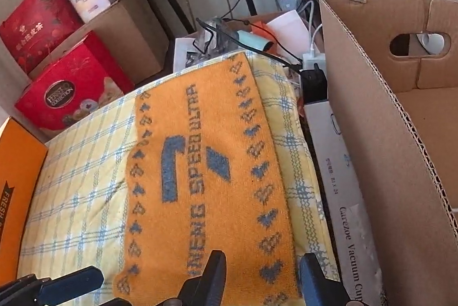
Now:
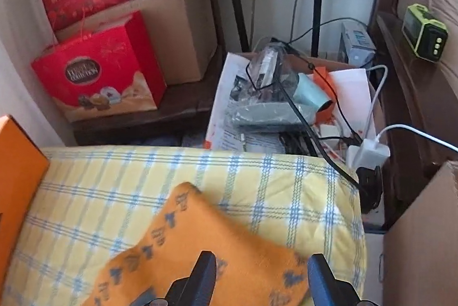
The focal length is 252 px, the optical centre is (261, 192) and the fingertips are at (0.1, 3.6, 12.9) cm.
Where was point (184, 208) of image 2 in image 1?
[147, 112]
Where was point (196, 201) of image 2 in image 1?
[154, 104]
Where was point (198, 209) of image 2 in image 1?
[158, 108]
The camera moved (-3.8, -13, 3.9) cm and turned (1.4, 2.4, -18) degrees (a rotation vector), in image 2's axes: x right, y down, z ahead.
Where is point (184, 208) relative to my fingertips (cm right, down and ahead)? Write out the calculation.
Match in image 1: (147, 112)
Lens distortion: too large to triangulate
Depth by eye ≈ 18.6 cm
Right of the camera ≈ -5.9 cm
Down from the camera ≈ 1.2 cm
Offset = (right, down, depth) - fingertips = (-5.9, 1.2, 18.6) - (0.1, 3.6, 12.9) = (-6.0, -2.4, 5.7) cm
If I closed now, would that point be between the fingertips? no
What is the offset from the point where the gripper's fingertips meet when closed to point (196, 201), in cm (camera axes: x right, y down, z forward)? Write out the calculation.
Match in image 1: (154, 104)
Lens distortion: too large to triangulate
Depth by eye ≈ 18.8 cm
Right of the camera ≈ -5.0 cm
Down from the camera ≈ 0.7 cm
Offset = (right, down, depth) - fingertips = (-5.0, 0.7, 18.8) - (0.1, 3.6, 12.9) = (-5.1, -2.9, 5.9) cm
If I closed now, would that point be between the fingertips? no
